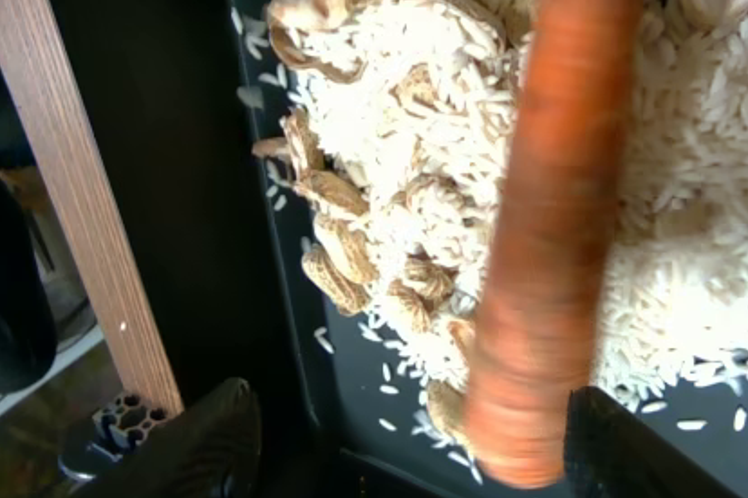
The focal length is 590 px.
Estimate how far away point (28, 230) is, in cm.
108.1
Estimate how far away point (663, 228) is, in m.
0.11
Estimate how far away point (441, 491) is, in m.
0.20
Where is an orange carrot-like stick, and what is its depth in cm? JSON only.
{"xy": [533, 349], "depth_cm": 11.5}
